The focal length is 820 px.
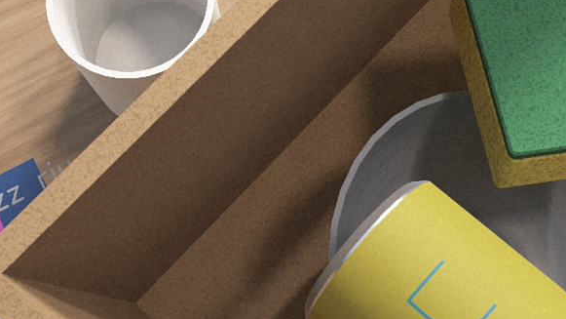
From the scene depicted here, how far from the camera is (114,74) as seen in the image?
0.38 meters

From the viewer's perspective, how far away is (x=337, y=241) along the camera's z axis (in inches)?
14.42

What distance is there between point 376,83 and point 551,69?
0.13 m

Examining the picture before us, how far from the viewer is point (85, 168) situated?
0.24m

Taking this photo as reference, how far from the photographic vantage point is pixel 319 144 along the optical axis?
469mm

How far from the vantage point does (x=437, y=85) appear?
0.48 metres

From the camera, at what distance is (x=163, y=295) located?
0.45 meters

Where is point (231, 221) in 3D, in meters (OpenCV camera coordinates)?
(-0.029, 0.035, 0.460)

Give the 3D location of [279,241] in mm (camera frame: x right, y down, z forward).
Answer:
(-2, 46, 458)

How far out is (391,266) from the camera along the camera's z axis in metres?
0.28

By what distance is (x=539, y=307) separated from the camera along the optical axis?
28.0 centimetres

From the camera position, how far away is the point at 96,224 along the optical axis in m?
0.28

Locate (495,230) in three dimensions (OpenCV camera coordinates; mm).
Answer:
(112, 37, 431)
